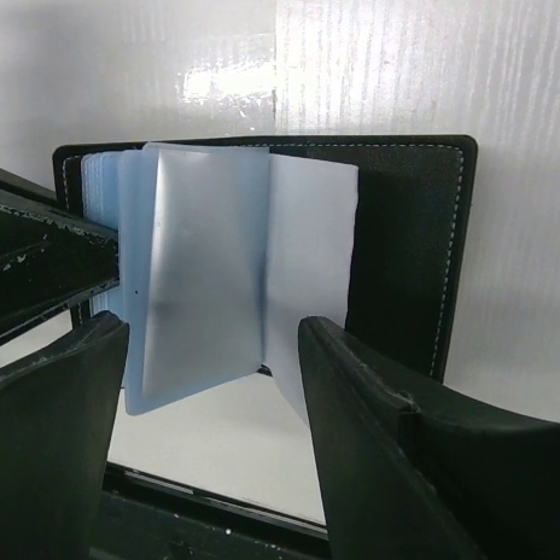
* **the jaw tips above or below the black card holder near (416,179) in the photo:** below
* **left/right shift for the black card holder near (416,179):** right 6.7 cm
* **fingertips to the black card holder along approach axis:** 4.0 cm
